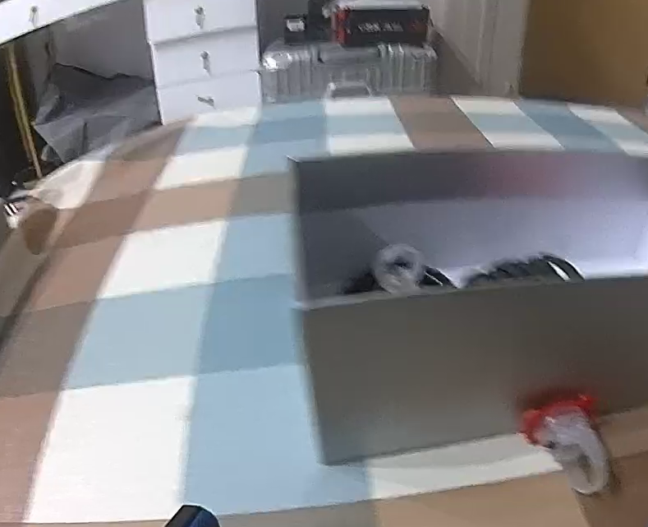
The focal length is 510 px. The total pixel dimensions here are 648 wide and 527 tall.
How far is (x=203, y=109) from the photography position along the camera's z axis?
5.181 feet

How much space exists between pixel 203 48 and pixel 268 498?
5.126ft

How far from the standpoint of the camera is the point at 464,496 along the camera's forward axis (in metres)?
0.139

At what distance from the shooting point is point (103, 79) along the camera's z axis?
5.852 feet

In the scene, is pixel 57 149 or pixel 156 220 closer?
pixel 156 220

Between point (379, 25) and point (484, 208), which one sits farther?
point (379, 25)

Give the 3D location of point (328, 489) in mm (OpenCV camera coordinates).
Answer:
(0, 70, 147)

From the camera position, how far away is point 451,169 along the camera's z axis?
8.11 inches

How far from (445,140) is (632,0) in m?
2.109

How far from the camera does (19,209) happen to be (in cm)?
32.8

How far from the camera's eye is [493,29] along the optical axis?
4.609 feet

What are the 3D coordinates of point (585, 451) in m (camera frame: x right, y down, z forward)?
(0.076, 0.054, 0.127)

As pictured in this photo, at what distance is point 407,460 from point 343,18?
1.302m

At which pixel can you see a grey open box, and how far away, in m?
[541,367], 0.138 m

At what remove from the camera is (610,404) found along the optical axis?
0.506 feet

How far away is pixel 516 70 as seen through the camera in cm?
148.8

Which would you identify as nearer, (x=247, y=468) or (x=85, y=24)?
(x=247, y=468)
